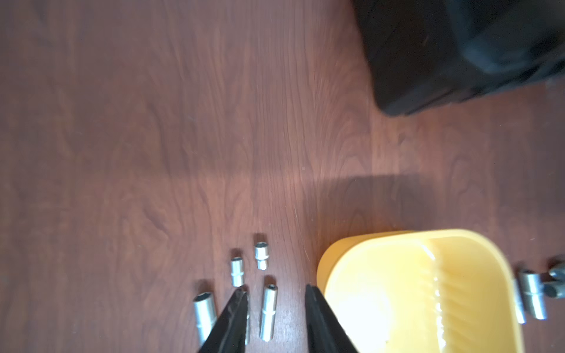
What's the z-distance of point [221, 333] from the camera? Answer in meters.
0.064
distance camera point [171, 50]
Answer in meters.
0.228
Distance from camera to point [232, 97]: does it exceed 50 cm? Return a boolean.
false
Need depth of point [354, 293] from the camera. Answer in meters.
0.222
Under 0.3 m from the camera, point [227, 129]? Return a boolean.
true
